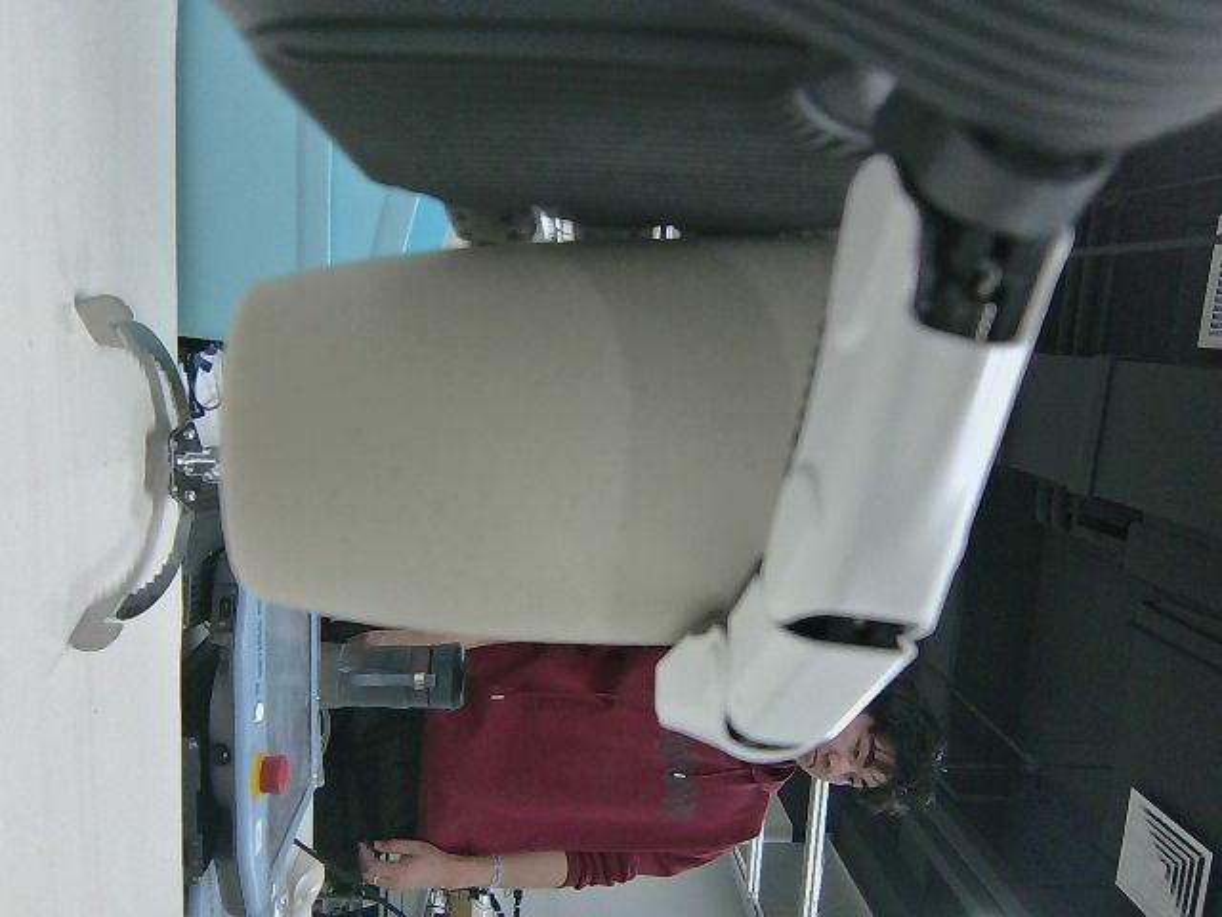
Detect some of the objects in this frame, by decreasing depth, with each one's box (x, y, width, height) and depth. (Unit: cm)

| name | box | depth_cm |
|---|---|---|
| red emergency stop button | [258, 755, 32, 40] | 66.2 |
| light blue plastic panel | [178, 0, 271, 340] | 52.3 |

